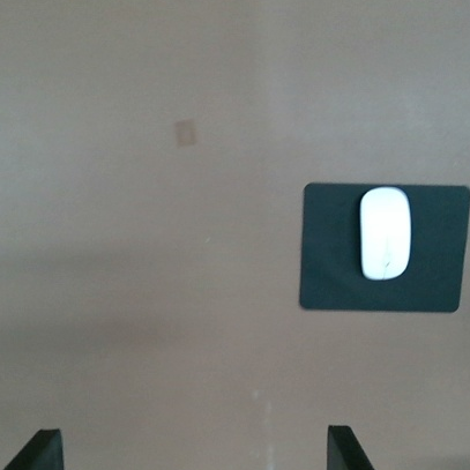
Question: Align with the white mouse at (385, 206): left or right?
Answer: right

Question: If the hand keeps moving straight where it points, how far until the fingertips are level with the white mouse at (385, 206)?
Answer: 388 mm

